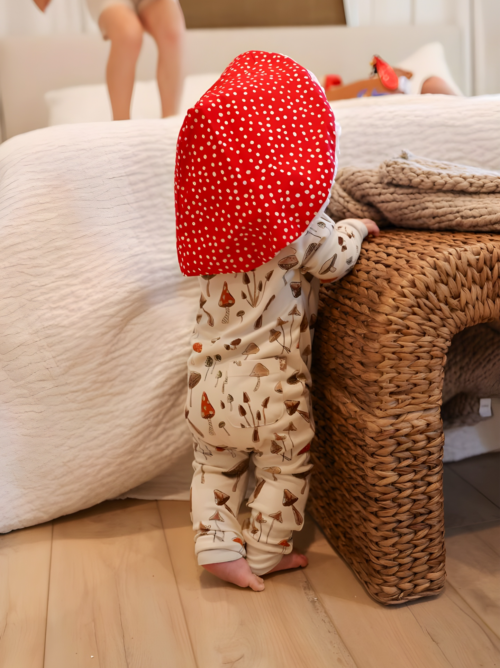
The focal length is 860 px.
A grasp on the romper sleeve @ 332,247 requires a jaw opening of about 0.08 meters.
The estimate for the length of the red mushroom cap hat is 0.28 meters.
The scene depth at the red mushroom cap hat is 1.04 meters.
